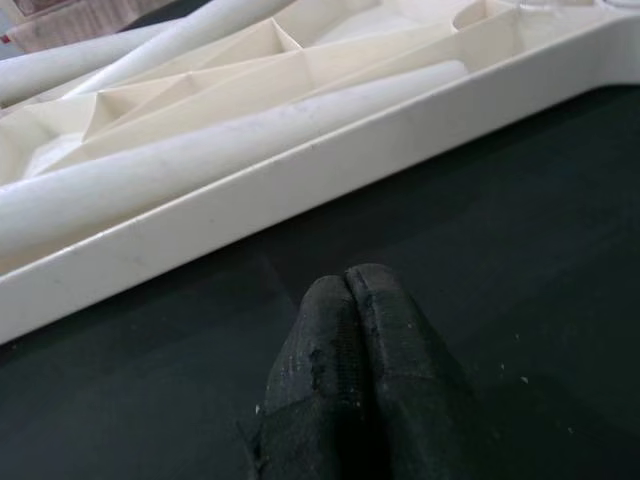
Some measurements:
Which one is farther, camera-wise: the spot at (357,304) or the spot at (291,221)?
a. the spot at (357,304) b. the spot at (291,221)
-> b
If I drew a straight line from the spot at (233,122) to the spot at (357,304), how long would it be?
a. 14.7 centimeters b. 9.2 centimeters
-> a
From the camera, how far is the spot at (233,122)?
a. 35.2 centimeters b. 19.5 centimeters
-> b
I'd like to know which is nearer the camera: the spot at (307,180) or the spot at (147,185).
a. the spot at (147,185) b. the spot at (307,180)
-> b
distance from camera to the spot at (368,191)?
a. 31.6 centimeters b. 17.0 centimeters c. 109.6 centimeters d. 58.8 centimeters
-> b
